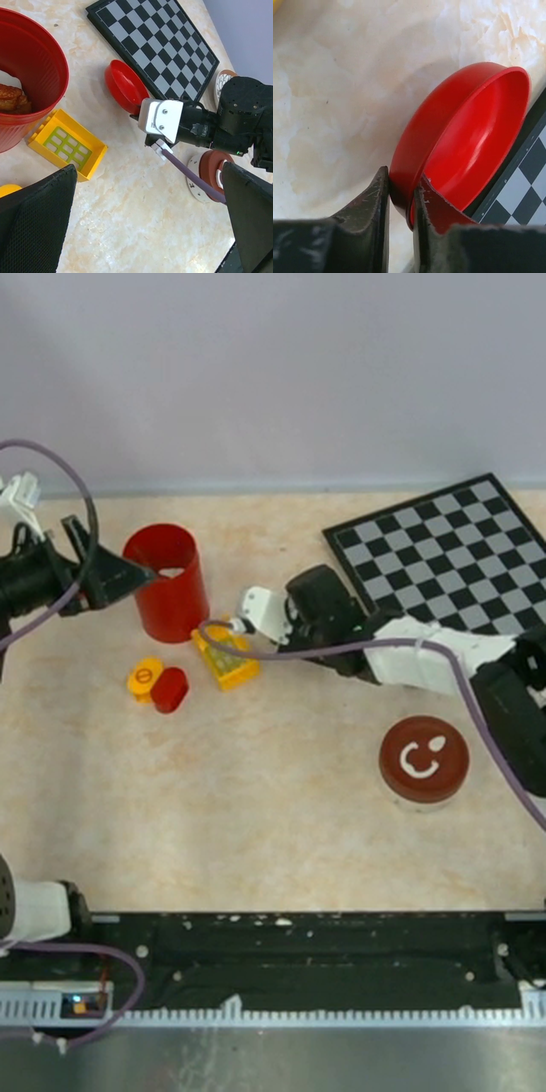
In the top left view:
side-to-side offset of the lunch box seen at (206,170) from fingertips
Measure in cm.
Roughly 11.3 cm right for the lunch box seen at (206,170).
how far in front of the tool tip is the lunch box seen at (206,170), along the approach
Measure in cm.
It's 19.1 cm.
